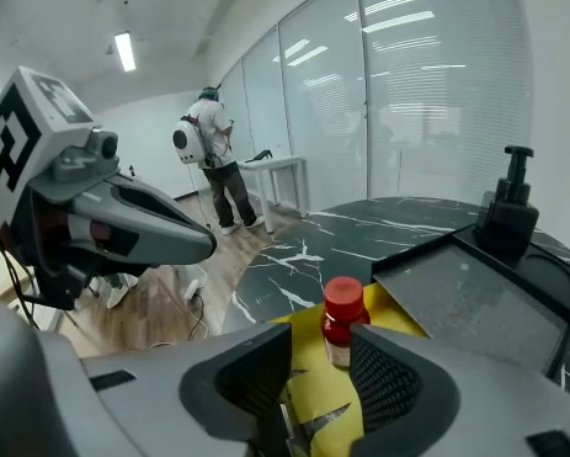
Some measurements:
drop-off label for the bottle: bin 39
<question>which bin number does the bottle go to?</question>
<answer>The bottle goes to bin 39.</answer>
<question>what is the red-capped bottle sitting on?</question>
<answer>A yellow surface</answer>
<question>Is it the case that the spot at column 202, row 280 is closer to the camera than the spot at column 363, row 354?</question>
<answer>no</answer>
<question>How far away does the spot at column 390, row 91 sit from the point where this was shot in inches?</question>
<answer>38.9</answer>
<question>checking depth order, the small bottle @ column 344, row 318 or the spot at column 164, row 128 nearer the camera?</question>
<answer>small bottle @ column 344, row 318</answer>
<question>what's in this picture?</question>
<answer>A wrist-camera view of gripper jaws around a small red-capped bottle at a dark marbled table, with another gripper on the left and a person wearing a white backpack in the background.</answer>
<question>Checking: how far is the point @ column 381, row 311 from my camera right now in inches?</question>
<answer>7.9</answer>
